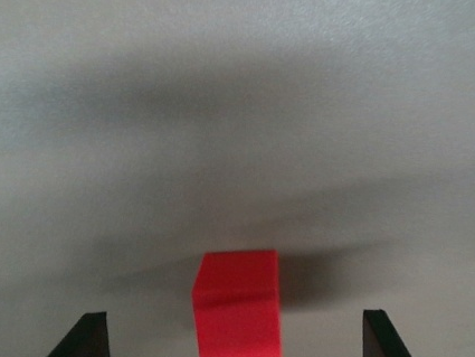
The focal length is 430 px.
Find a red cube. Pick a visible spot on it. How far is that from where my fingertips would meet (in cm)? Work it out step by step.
Where the fingertips would meet: at (235, 318), depth ~ 16.4 cm
Red cube: at (235, 292), depth ~ 17.2 cm
Ahead = object depth - fingertip depth = 17.2 - 16.4 = 0.8 cm
Right of the fingertips ~ -0.1 cm
Down from the fingertips ~ -0.7 cm
Total distance = sqrt(ahead**2 + right**2 + down**2) = sqrt(0.8**2 + (-0.1)**2 + (-0.7)**2) = 1.1 cm
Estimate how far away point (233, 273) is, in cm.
18.5
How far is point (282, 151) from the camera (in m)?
0.189
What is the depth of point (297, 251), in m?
0.201
